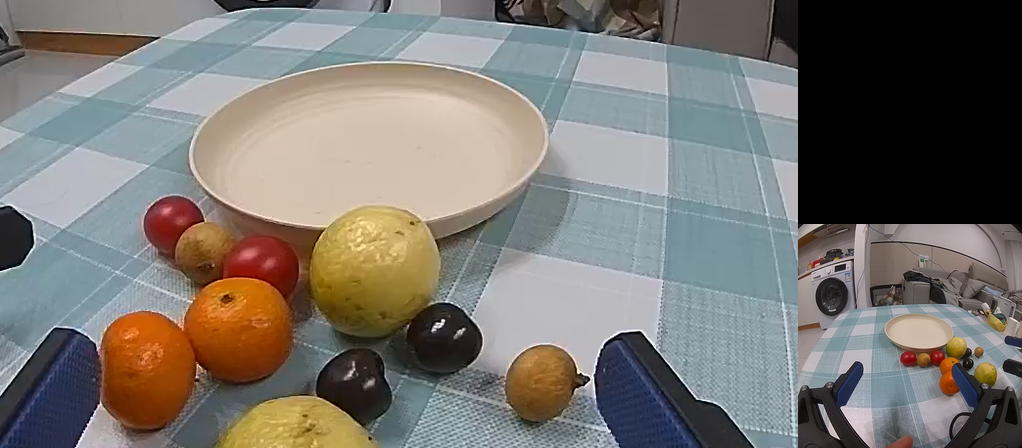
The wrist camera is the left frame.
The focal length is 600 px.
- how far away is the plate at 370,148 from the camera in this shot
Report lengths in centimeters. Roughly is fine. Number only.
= 38
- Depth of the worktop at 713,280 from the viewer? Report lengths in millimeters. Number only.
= 247
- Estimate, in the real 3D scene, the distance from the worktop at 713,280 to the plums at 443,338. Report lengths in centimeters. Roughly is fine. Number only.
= 15
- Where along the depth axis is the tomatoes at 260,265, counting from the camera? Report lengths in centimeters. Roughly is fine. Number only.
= 25
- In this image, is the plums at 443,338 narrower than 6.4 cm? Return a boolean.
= True
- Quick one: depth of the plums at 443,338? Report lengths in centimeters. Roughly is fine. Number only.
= 21
